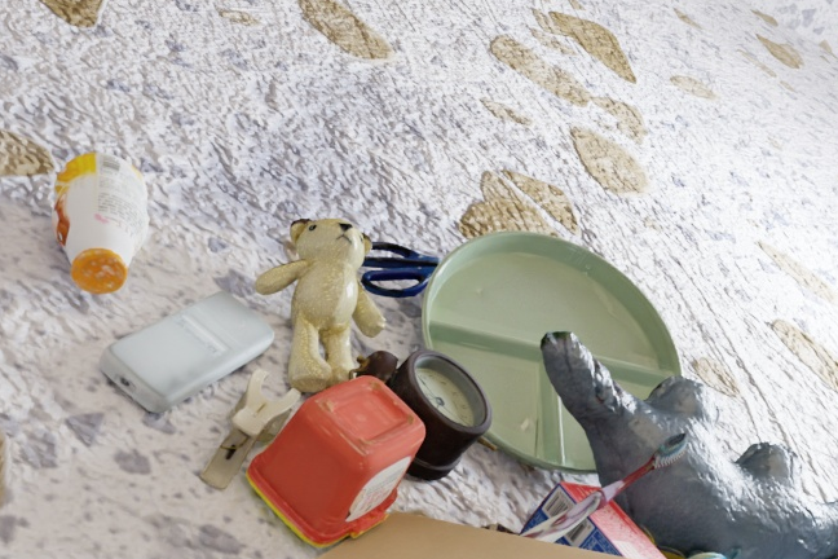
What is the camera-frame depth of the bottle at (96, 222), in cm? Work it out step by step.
Edge pixels: (95, 152), (101, 294)
Actual size across the line of sight ≈ 9.5 cm
Size in the image = sqrt((101 - 95)^2 + (294 - 152)^2) = 142 px
Focal length ≈ 1190 px
Distance from the camera = focal length * actual size / size in the image = 1190 * 9.5 / 142 = 79.6 cm
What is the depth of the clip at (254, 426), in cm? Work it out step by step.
Edge pixels: (267, 372), (200, 477)
Actual size across the line of sight ≈ 7.9 cm
Size in the image = sqrt((267 - 200)^2 + (477 - 372)^2) = 125 px
Distance from the camera = focal length * actual size / size in the image = 1190 * 7.9 / 125 = 75.2 cm
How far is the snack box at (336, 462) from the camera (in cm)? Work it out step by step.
Edge pixels: (402, 400), (282, 521)
Actual size across the line of sight ≈ 10.5 cm
Size in the image = sqrt((402 - 282)^2 + (521 - 400)^2) = 170 px
Distance from the camera = focal length * actual size / size in the image = 1190 * 10.5 / 170 = 73.5 cm
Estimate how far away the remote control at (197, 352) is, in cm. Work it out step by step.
Edge pixels: (121, 390), (257, 311)
Actual size across the line of sight ≈ 10.4 cm
Size in the image = sqrt((257 - 121)^2 + (390 - 311)^2) = 157 px
Distance from the camera = focal length * actual size / size in the image = 1190 * 10.4 / 157 = 78.8 cm
